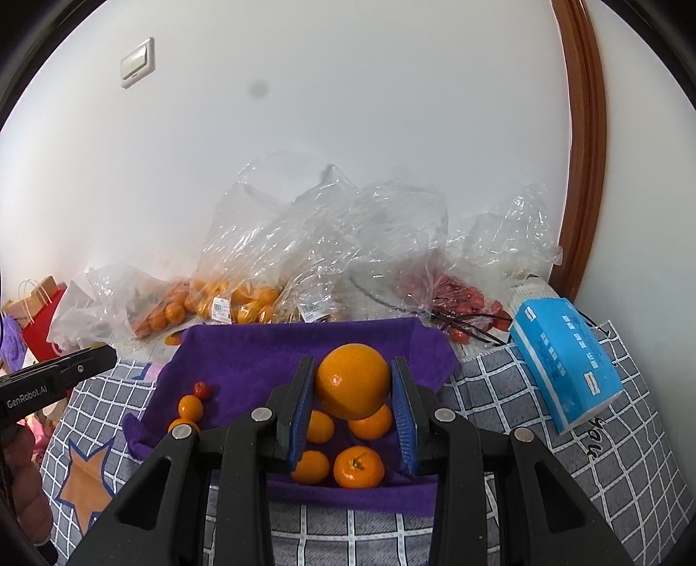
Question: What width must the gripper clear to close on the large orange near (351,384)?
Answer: 3.0 centimetres

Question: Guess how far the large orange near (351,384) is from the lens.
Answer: 10.1 centimetres

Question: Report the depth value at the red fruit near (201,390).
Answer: 27.4 centimetres

